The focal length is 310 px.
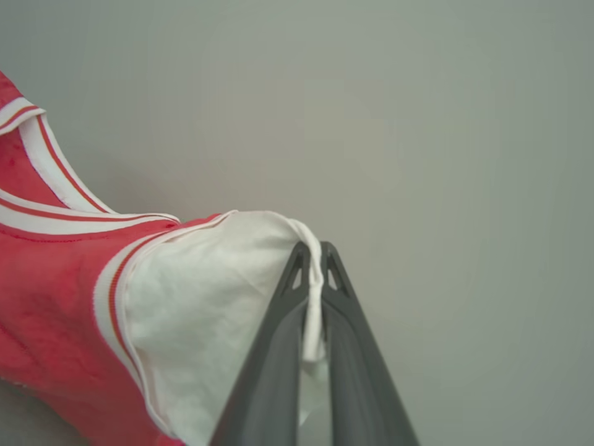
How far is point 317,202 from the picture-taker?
1.058 feet

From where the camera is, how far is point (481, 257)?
0.928 ft

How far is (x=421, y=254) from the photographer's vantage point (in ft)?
0.990

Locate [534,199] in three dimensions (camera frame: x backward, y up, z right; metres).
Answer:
(-0.253, 0.020, 0.204)

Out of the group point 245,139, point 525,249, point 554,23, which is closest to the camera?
point 554,23

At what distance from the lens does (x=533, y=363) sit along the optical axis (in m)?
0.298

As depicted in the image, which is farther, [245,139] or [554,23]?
[245,139]

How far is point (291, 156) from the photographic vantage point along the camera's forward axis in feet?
1.042

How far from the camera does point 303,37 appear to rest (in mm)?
276

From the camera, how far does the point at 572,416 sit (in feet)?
0.996

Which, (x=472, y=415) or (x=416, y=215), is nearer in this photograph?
(x=416, y=215)

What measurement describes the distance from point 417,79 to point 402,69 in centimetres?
1.5

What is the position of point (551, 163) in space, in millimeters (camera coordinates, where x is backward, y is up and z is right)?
(-241, 49, 209)

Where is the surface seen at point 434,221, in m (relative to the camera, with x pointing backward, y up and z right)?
(-0.287, 0.002, 0.131)

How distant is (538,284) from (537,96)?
167 millimetres

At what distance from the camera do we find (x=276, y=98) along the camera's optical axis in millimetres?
304

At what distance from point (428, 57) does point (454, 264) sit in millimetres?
189

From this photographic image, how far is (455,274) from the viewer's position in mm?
296

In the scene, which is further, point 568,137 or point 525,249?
point 525,249

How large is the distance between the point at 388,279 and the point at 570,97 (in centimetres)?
22.0

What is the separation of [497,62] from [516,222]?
135 mm

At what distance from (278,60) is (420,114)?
0.469ft

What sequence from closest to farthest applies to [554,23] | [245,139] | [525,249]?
[554,23] < [525,249] < [245,139]
